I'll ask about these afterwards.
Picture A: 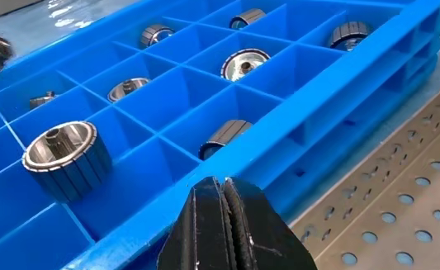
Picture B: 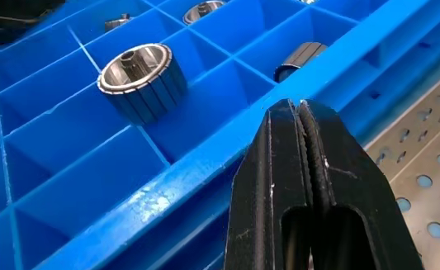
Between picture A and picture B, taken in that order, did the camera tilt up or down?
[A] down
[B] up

A

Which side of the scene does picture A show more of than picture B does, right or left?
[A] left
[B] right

B

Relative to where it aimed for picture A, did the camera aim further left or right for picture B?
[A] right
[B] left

B

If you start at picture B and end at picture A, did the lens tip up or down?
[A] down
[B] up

B

